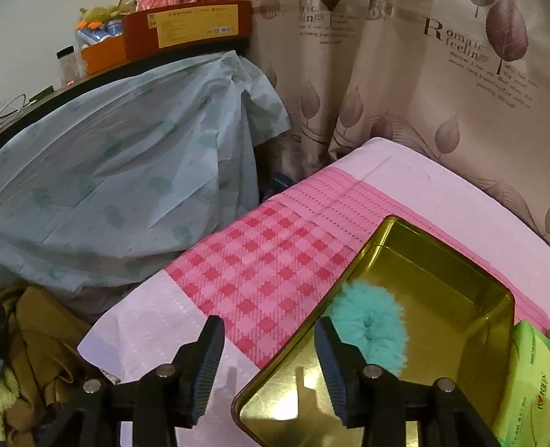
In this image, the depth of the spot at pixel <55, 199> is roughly 16 in.
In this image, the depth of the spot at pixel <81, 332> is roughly 17 in.
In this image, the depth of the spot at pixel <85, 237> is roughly 19 in.
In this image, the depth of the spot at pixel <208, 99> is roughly 23 in.
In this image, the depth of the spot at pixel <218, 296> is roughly 9 in.
